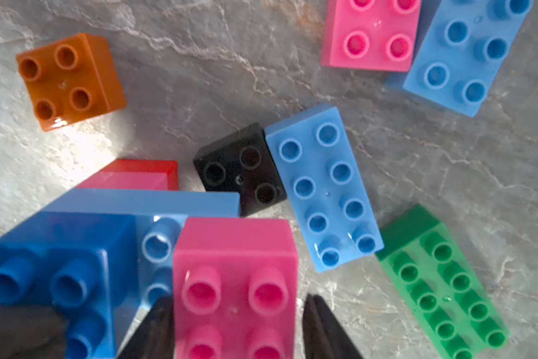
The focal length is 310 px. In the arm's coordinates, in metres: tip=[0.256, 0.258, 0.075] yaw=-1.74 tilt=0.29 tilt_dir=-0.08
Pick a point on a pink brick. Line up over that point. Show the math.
Pink brick: pixel (235, 263)
Where the gripper would land: (238, 317)
Gap right in the image ≈ -0.001 m
Gap up in the image ≈ 0.024 m
Image right, in the arm's axes = (cos(yaw), sin(yaw)) = (cos(-1.74), sin(-1.74)) = (-0.168, -0.986)
Image up, in the arm's axes = (-sin(yaw), cos(yaw)) = (0.986, -0.168)
Move = gap right × image right + gap up × image up = -0.001 × (-0.168, -0.986) + 0.024 × (0.986, -0.168) = (0.024, -0.003) m
Goal = tip + move = (0.256, 0.258) + (0.024, -0.003) = (0.280, 0.255) m
Distance to move = √(0.024² + (-0.003)²) = 0.024 m
Lined up before the move (within 0.02 m)? 0.024 ≥ 0.02, so no
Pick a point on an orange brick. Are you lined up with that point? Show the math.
Orange brick: pixel (68, 71)
Where the gripper would land: (238, 317)
Gap right in the image ≈ -0.072 m
Gap up in the image ≈ 0.069 m
Image right, in the arm's axes = (cos(yaw), sin(yaw)) = (cos(-1.74), sin(-1.74)) = (-0.168, -0.986)
Image up, in the arm's axes = (-sin(yaw), cos(yaw)) = (0.986, -0.168)
Move = gap right × image right + gap up × image up = -0.072 × (-0.168, -0.986) + 0.069 × (0.986, -0.168) = (0.080, 0.059) m
Goal = tip + move = (0.256, 0.258) + (0.080, 0.059) = (0.336, 0.317) m
Distance to move = √(0.080² + 0.059²) = 0.099 m
Lined up (within 0.02 m)? 0.099 ≥ 0.02, so no
